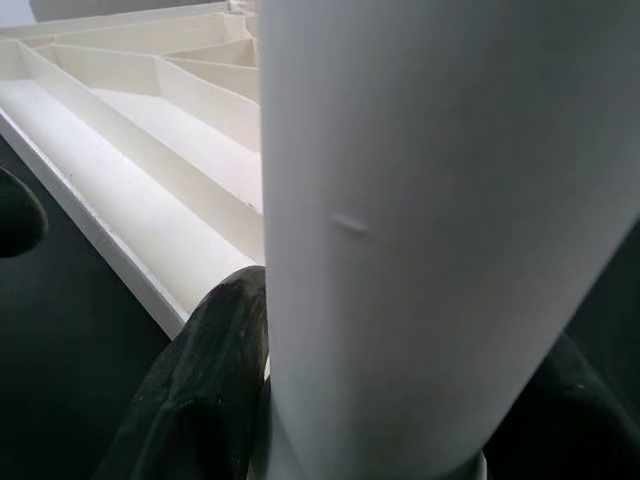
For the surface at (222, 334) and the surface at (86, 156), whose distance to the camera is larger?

surface at (86, 156)

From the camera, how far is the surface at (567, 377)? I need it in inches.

2.3

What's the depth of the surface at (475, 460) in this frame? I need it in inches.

2.4

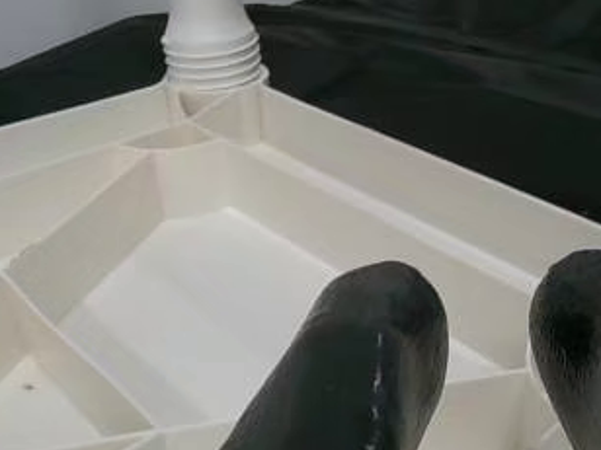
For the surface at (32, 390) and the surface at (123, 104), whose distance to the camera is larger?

surface at (123, 104)

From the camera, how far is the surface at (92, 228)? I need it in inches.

12.8

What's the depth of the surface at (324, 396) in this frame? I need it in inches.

2.6

